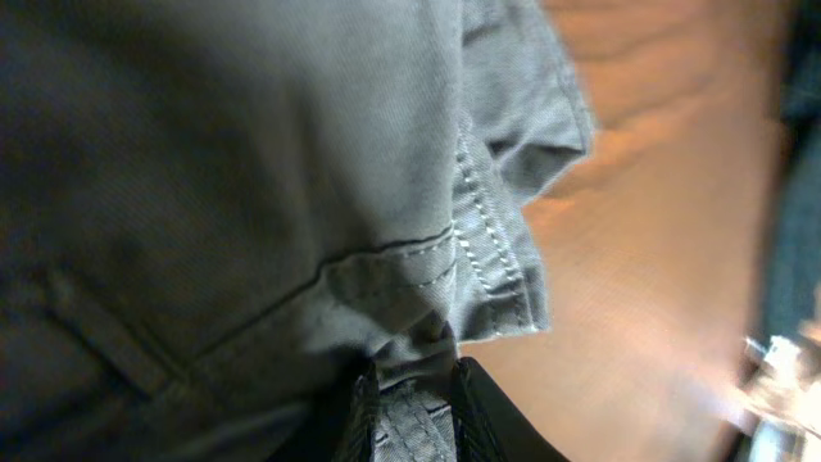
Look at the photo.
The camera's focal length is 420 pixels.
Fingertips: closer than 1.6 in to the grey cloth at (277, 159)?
no
